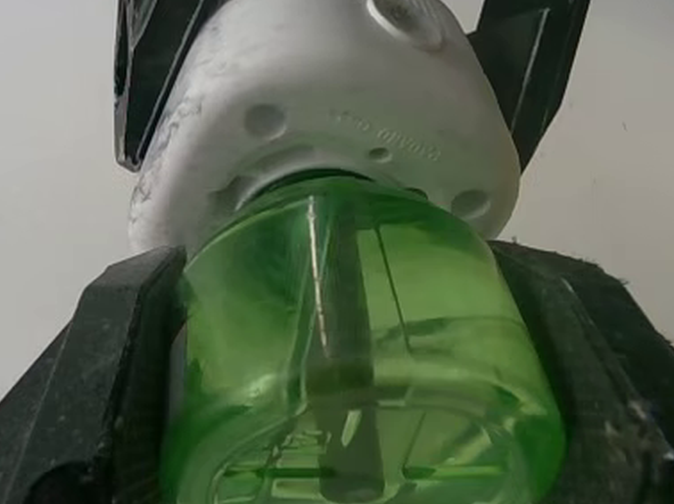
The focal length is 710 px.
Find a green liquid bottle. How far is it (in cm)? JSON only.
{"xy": [345, 369], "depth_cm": 6.4}
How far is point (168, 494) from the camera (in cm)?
7.3
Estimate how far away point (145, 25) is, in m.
0.106
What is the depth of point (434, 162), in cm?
9.9
